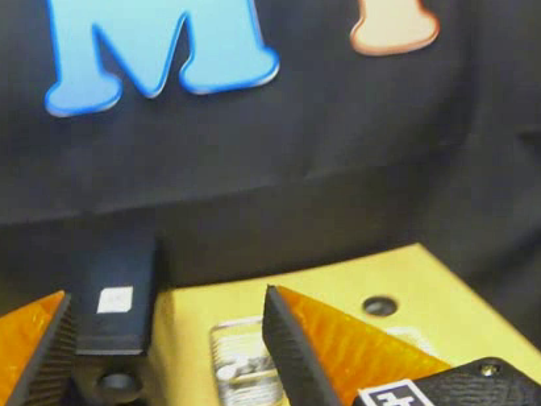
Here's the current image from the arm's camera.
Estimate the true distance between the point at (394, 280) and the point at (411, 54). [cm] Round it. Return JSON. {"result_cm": 40}
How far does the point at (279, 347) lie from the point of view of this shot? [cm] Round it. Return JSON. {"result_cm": 13}
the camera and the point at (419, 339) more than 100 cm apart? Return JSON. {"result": false}
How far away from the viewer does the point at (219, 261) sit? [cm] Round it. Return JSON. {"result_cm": 67}
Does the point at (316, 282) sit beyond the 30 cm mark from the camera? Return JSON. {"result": true}
